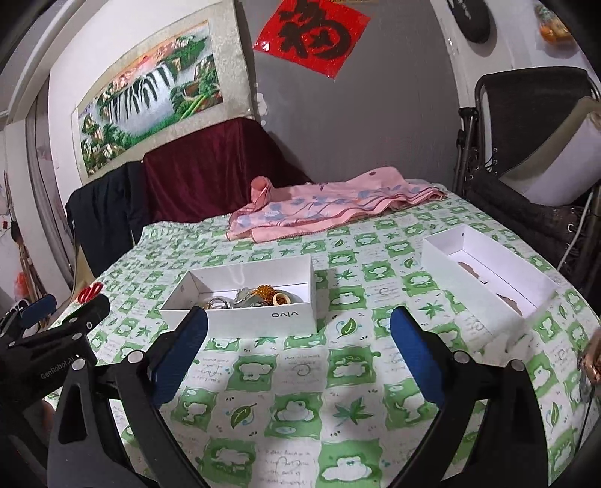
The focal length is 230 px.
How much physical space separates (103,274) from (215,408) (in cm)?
56.6

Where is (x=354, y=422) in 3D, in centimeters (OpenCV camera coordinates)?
(4.2, 13.5, 13.5)

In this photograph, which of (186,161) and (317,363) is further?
(186,161)

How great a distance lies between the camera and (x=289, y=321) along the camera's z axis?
225mm

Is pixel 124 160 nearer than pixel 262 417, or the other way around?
pixel 262 417

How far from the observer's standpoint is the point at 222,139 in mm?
592

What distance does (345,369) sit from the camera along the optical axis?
183mm

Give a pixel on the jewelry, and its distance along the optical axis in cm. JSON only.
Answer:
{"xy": [247, 294], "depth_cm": 29.2}

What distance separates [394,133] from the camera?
0.710 meters

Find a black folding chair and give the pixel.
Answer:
(523, 112)

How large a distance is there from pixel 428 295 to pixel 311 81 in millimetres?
776

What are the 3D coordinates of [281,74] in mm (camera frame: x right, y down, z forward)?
(-61, -618, 659)

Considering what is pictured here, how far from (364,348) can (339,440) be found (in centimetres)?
9.6

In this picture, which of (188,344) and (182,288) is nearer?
(188,344)

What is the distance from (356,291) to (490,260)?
20.1 centimetres

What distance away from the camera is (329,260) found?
0.358m

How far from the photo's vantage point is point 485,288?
0.562 feet

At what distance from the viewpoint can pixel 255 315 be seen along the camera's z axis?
0.224 m

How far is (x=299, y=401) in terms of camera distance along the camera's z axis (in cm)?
16.2
